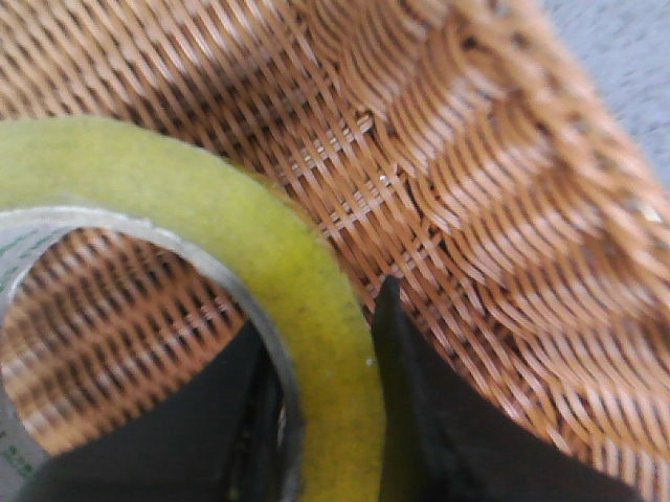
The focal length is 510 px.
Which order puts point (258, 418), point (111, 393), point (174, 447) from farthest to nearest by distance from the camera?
point (111, 393) → point (258, 418) → point (174, 447)

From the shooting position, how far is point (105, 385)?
177mm

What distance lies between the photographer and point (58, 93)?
182 mm

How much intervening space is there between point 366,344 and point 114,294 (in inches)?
4.44

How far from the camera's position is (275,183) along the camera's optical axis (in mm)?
175

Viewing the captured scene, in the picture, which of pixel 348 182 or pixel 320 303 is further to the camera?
pixel 348 182

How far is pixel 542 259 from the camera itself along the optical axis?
0.445 ft

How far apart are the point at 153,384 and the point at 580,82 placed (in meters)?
0.156

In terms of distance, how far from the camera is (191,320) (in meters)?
0.176

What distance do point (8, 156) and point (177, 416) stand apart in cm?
5.5

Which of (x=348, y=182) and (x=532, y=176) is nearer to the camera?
(x=532, y=176)

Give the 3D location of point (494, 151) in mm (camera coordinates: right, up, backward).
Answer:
(40, 19, -128)

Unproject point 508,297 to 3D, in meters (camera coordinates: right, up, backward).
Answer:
(0.053, -0.021, -0.157)

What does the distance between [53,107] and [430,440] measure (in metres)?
0.172

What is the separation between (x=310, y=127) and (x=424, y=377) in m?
0.107

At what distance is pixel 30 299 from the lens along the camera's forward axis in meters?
0.179

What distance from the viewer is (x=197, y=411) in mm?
75

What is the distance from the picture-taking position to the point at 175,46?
0.180 meters

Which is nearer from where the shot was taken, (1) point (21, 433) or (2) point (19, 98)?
(1) point (21, 433)

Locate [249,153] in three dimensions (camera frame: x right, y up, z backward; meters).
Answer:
(-0.029, 0.026, -0.176)

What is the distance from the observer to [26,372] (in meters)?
0.179

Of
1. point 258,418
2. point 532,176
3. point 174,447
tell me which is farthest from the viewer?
point 532,176

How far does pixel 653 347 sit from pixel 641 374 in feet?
0.040
